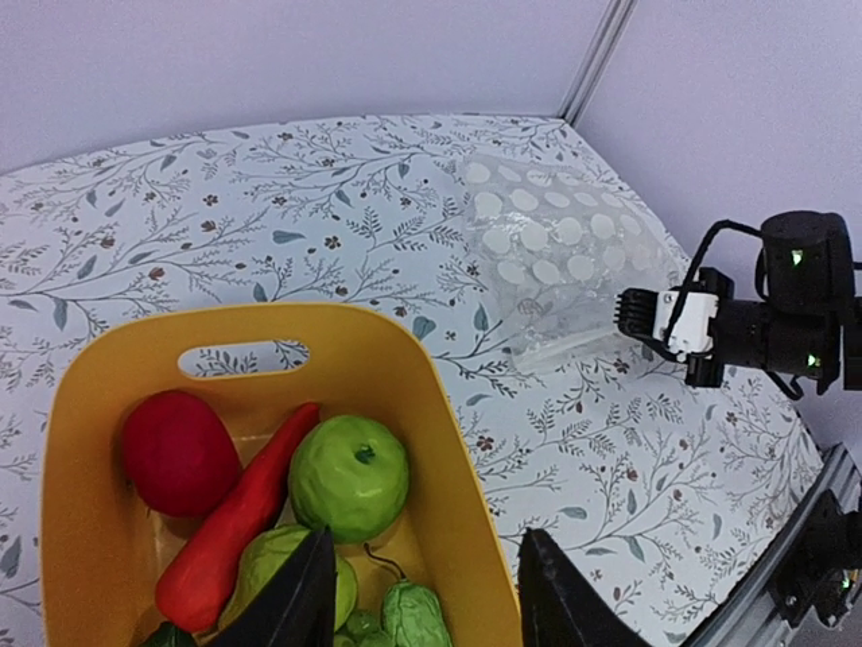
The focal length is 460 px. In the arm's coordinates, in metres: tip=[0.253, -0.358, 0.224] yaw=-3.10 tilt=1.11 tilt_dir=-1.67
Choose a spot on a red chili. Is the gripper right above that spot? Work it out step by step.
Red chili: at (236, 533)
Going straight down, the gripper lands at: (349, 587)
Gap right in the picture ~ -0.068 m
Gap up in the picture ~ 0.025 m
Picture right, in the arm's axes = (cos(yaw), sin(yaw)) = (cos(-3.10), sin(-3.10)) = (-0.999, -0.042)
Picture up, in the arm's axes = (-sin(yaw), cos(yaw)) = (0.042, -0.999)
Move = gap right * picture right + gap up * picture up = -0.068 * (-0.999, -0.042) + 0.025 * (0.042, -0.999) = (0.069, -0.022) m
New position = tip + move = (0.253, -0.358) + (0.069, -0.022) = (0.322, -0.380) m
Length of the move = sqrt(0.069**2 + (-0.022)**2) = 0.072 m
Lined up (within 0.02 m)? 0.072 >= 0.02, so no
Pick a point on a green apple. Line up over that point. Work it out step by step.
Green apple: at (348, 475)
Going straight down, the gripper lands at: (349, 587)
Gap right in the picture ~ -0.006 m
Gap up in the picture ~ 0.060 m
Picture right, in the arm's axes = (cos(yaw), sin(yaw)) = (cos(-3.10), sin(-3.10)) = (-0.999, -0.042)
Picture up, in the arm's axes = (-sin(yaw), cos(yaw)) = (0.042, -0.999)
Move = gap right * picture right + gap up * picture up = -0.006 * (-0.999, -0.042) + 0.060 * (0.042, -0.999) = (0.009, -0.060) m
New position = tip + move = (0.253, -0.358) + (0.009, -0.060) = (0.262, -0.418) m
Length of the move = sqrt(0.009**2 + (-0.060)**2) = 0.061 m
Lined up before the move (within 0.02 m)? 0.061 >= 0.02, so no
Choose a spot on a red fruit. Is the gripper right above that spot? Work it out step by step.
Red fruit: at (177, 452)
Going straight down, the gripper lands at: (349, 587)
Gap right in the picture ~ -0.103 m
Gap up in the picture ~ 0.057 m
Picture right, in the arm's axes = (cos(yaw), sin(yaw)) = (cos(-3.10), sin(-3.10)) = (-0.999, -0.042)
Picture up, in the arm's axes = (-sin(yaw), cos(yaw)) = (0.042, -0.999)
Move = gap right * picture right + gap up * picture up = -0.103 * (-0.999, -0.042) + 0.057 * (0.042, -0.999) = (0.105, -0.053) m
New position = tip + move = (0.253, -0.358) + (0.105, -0.053) = (0.358, -0.411) m
Length of the move = sqrt(0.105**2 + (-0.053)**2) = 0.118 m
Lined up (within 0.02 m)? 0.118 >= 0.02, so no
